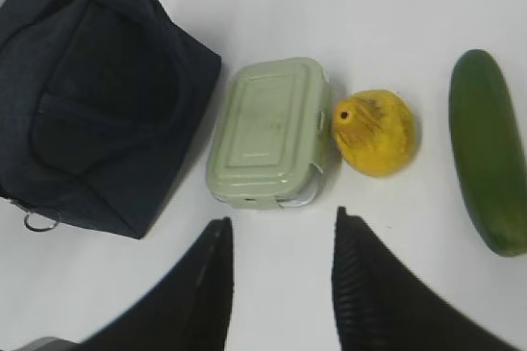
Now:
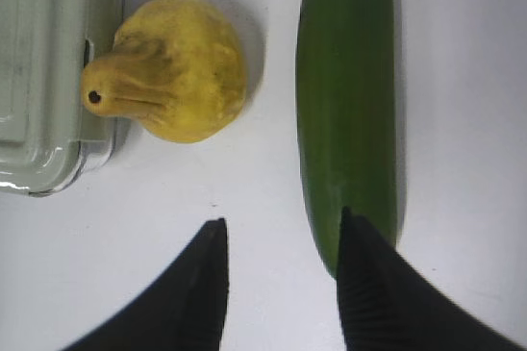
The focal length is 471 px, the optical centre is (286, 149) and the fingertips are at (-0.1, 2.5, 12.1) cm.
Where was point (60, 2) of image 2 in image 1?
[308, 92]
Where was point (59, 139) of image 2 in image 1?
[301, 162]
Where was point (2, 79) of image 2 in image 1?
[267, 133]
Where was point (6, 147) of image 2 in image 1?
[266, 168]
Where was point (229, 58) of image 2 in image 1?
[408, 117]
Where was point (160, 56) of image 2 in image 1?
[373, 105]
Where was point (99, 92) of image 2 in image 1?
[348, 111]
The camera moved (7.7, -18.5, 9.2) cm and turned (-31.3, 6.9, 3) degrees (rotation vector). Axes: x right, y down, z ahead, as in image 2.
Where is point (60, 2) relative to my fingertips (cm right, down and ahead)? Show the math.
In image 1: (308, 92)
Lens distortion: small
Without the rotation = (308, 92) rotated by (31.3, -6.9, -3) degrees = (236, -222)
Parallax in y = -222 - 2 = -224 px
Pixels from centre = -222 - 149 = -371 px
Depth = (focal length * move down - pixels from centre * move ahead) / parallax = (471 * (-18.5) - (-371) * 9.2) / (-224) = (-8713.5 - (-3413.2)) / (-224) = -5300.3 / (-224) = 23.7 cm
Right of the camera = (x - centre x) * depth / focal length = (60 - 286) * 23.7 / 471 = -11.4 cm
Down from the camera = (y - centre y) * depth / focal length = (2 - 149) * 23.7 / 471 = -7.4 cm
Offset = (right, down, depth) - fingertips = (-11.4, -7.4, 23.7) - (-0.1, 2.5, 12.1) = (-11.3, -9.9, 11.6) cm
Would the fingertips close on that exact spot? no
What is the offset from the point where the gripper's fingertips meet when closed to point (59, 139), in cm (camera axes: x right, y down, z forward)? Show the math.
In image 1: (301, 162)
Lens distortion: small
Without the rotation = (301, 162) rotated by (31.3, -6.9, -3) degrees = (234, -120)
Parallax in y = -120 - 139 = -259 px
Pixels from centre = -120 - 149 = -269 px
Depth = (focal length * move down - pixels from centre * move ahead) / parallax = (471 * (-18.5) - (-269) * 9.2) / (-259) = (-8713.5 - (-2474.8)) / (-259) = -6238.7 / (-259) = 24.1 cm
Right of the camera = (x - centre x) * depth / focal length = (59 - 286) * 24.1 / 471 = -11.6 cm
Down from the camera = (y - centre y) * depth / focal length = (139 - 149) * 24.1 / 471 = -0.5 cm
Offset = (right, down, depth) - fingertips = (-11.6, -0.5, 24.1) - (-0.1, 2.5, 12.1) = (-11.5, -3.0, 12.0) cm
Would the fingertips close on that exact spot? no
